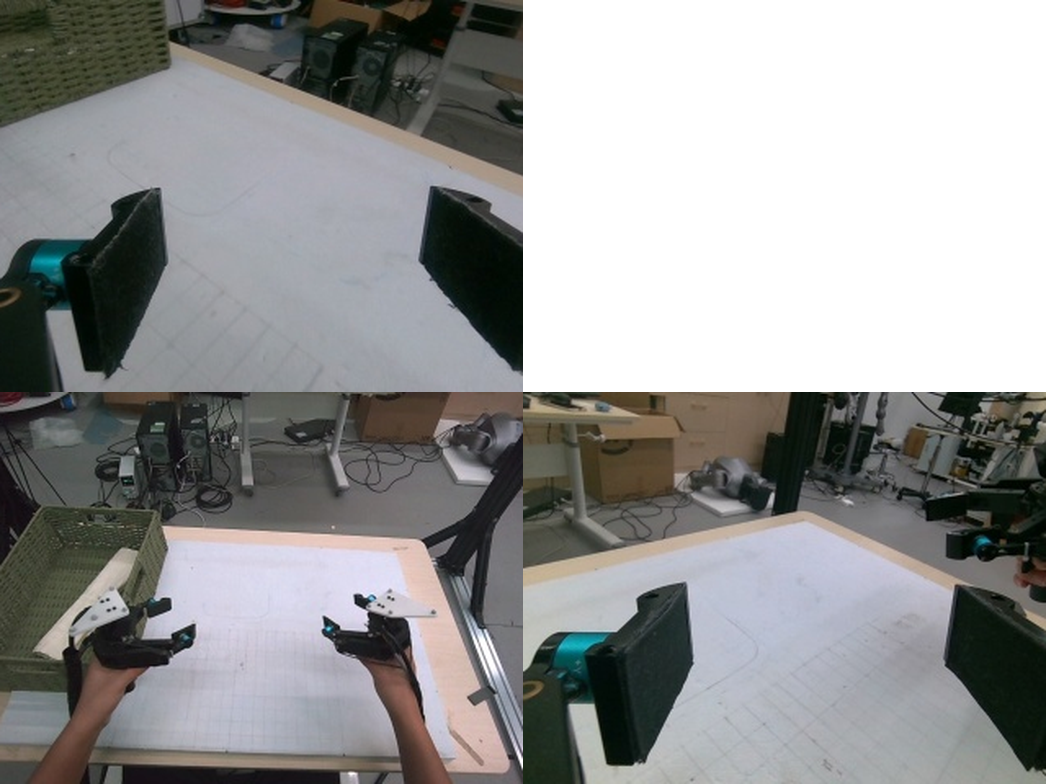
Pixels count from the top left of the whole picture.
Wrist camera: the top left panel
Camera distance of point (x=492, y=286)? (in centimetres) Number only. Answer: 7.7
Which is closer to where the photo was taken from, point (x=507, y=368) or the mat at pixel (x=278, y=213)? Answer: point (x=507, y=368)
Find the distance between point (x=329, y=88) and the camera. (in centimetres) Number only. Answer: 167.9
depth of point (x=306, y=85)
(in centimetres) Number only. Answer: 173.6
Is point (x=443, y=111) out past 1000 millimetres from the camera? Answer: Yes
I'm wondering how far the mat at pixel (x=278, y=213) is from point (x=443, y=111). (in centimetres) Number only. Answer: 190.8
